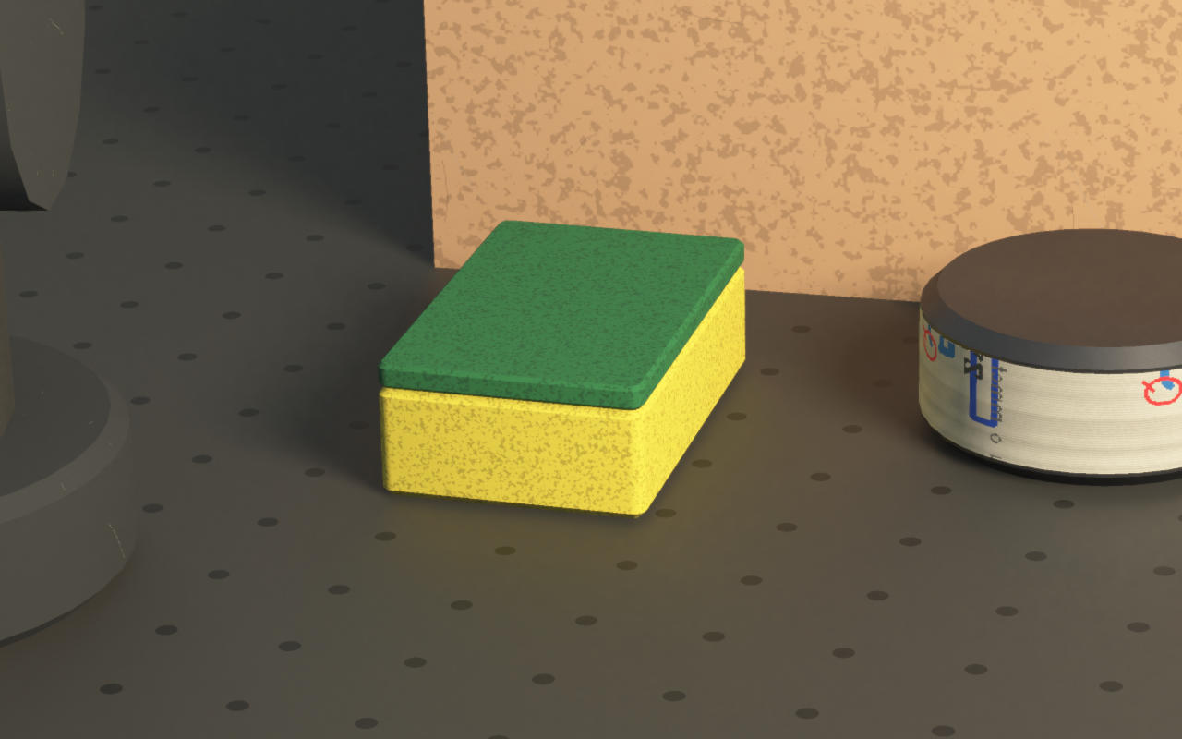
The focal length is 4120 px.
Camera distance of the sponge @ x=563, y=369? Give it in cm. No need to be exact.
95cm
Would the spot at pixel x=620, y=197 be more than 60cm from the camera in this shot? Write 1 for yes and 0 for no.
1
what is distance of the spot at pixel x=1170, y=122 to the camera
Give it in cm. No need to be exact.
104cm
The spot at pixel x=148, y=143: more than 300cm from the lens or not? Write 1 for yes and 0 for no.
0
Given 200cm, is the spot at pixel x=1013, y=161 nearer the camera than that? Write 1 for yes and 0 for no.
1
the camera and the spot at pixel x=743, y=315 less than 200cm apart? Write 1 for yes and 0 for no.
1
